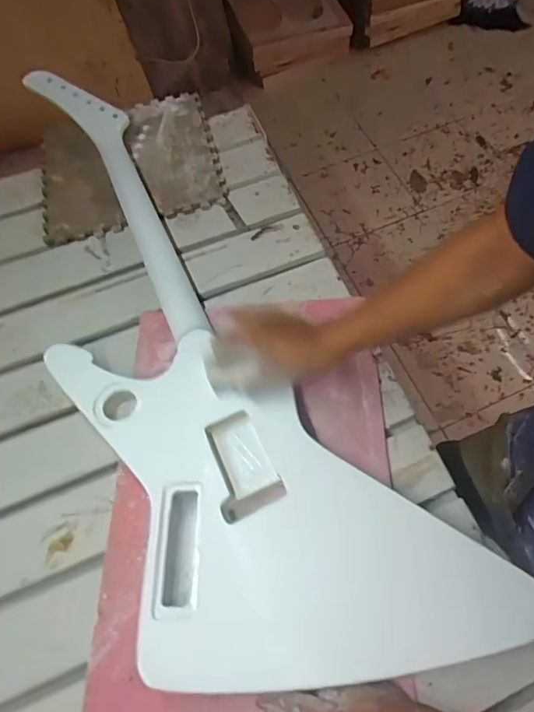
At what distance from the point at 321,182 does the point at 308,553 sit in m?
1.640

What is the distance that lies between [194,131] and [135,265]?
0.298 m

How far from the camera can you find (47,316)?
0.766 meters

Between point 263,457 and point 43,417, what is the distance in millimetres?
319

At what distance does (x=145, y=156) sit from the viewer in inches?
35.33

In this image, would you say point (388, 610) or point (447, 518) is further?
point (447, 518)

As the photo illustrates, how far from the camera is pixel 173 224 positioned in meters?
0.815

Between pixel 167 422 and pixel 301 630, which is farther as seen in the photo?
pixel 167 422

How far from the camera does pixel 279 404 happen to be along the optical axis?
1.894 feet

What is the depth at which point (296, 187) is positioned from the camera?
6.080 feet

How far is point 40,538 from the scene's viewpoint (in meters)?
0.619

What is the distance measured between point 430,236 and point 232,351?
136.3cm

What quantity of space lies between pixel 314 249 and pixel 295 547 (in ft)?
1.483

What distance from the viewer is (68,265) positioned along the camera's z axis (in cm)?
82.4

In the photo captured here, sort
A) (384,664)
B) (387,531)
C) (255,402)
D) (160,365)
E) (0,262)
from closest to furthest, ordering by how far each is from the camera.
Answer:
1. (384,664)
2. (387,531)
3. (255,402)
4. (160,365)
5. (0,262)

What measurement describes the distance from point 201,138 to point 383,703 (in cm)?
88.6

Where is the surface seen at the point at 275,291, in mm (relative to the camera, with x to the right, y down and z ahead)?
(21, -97, 725)

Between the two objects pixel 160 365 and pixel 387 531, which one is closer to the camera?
pixel 387 531

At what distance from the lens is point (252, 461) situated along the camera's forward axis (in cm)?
57.5

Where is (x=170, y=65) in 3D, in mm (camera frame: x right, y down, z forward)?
(-360, -1164, 2004)

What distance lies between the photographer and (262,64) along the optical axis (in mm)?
2016

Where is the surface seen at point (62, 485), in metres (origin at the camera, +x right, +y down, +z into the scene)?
(-0.249, 0.166, 0.651)

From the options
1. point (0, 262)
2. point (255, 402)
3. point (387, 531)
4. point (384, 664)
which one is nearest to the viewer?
point (384, 664)
